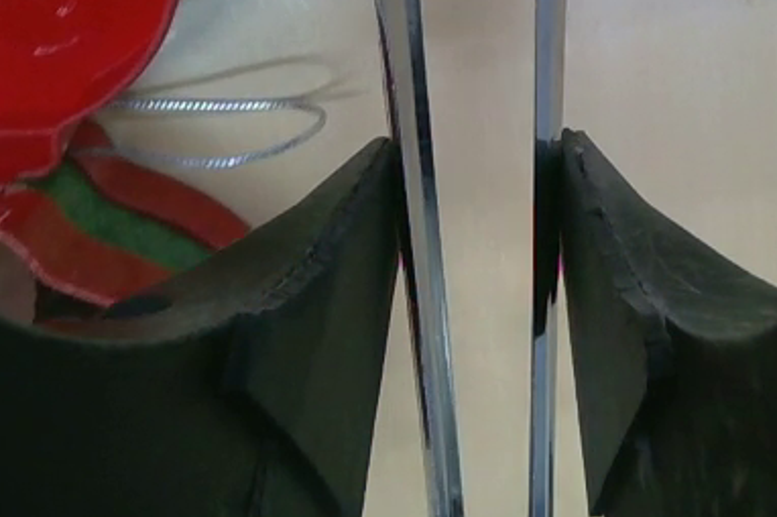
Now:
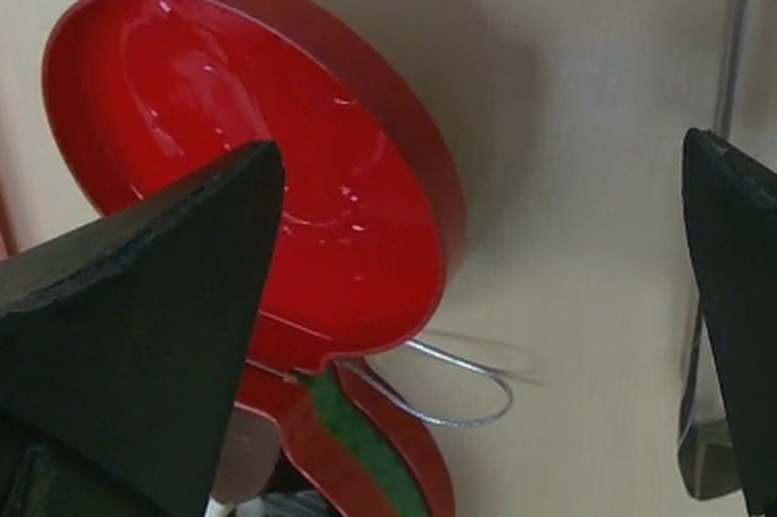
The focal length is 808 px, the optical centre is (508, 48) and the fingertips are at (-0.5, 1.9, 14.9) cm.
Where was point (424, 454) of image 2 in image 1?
[213, 215]
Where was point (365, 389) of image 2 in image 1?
[128, 175]
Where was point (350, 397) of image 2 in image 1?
[111, 194]
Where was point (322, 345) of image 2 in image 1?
[47, 138]
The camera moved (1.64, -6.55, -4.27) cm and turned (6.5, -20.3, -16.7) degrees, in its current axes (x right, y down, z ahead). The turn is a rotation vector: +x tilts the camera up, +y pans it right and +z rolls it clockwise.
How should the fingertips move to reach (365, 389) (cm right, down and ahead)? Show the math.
Same point in image 1: (128, 175)
Lens distortion: small
With the camera's turn undone = (128, 175) rotated by (-6.5, 20.3, 16.7) degrees = (401, 186)
Disparity in y = 186 - 389 = -203 px
Pixels from centre = 186 - 48 = 138 px
Depth = (focal length * move down - pixels from centre * move ahead) / disparity = (808 * (-6.55) - 138 * (-4.27)) / (-203) = (-5292.4 - (-589.26)) / (-203) = -4703.14 / (-203) = 23.2 cm
Right of the camera = (x - centre x) * depth / focal length = (365 - 508) * 23.2 / 808 = -4.1 cm
Down from the camera = (y - centre y) * depth / focal length = (389 - 48) * 23.2 / 808 = 9.8 cm
From the fingertips = (right, down, depth) - fingertips = (-4.1, 9.8, 23.2) - (-0.5, 1.9, 14.9) = (-3.6, 7.9, 8.3) cm
Between the fingers? no
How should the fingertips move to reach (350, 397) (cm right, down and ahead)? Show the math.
Same point in image 1: (111, 194)
Lens distortion: small
With the camera's turn undone = (111, 194) rotated by (-6.5, 20.3, 16.7) degrees = (383, 198)
Disparity in y = 198 - 397 = -199 px
Pixels from centre = 198 - 48 = 150 px
Depth = (focal length * move down - pixels from centre * move ahead) / disparity = (808 * (-6.55) - 150 * (-4.27)) / (-199) = (-5292.4 - (-640.5)) / (-199) = -4651.9 / (-199) = 23.4 cm
Right of the camera = (x - centre x) * depth / focal length = (350 - 508) * 23.4 / 808 = -4.6 cm
Down from the camera = (y - centre y) * depth / focal length = (397 - 48) * 23.4 / 808 = 10.1 cm
From the fingertips = (right, down, depth) - fingertips = (-4.6, 10.1, 23.4) - (-0.5, 1.9, 14.9) = (-4.1, 8.2, 8.5) cm
Between the fingers? no
